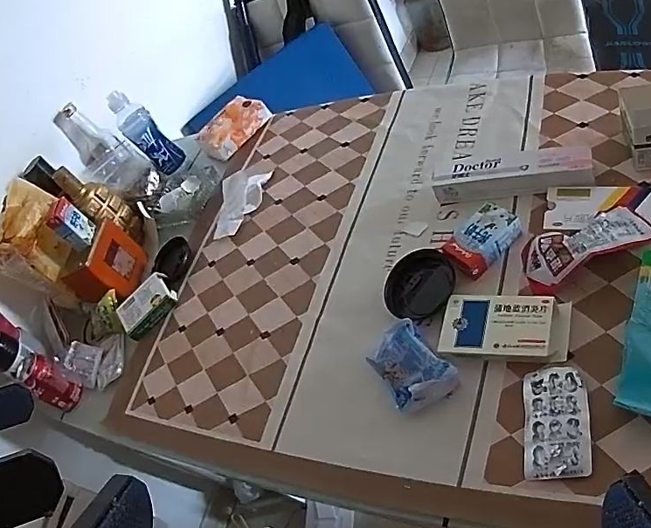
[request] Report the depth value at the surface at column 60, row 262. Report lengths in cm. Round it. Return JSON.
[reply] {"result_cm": 89}
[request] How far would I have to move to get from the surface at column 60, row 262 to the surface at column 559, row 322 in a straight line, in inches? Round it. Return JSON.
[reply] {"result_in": 32}
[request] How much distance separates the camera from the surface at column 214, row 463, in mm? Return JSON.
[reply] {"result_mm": 631}
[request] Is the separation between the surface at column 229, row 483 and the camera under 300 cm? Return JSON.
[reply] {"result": true}
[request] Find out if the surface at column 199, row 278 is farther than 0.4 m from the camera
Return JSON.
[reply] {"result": true}
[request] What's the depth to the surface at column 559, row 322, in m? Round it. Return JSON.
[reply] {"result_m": 0.53}
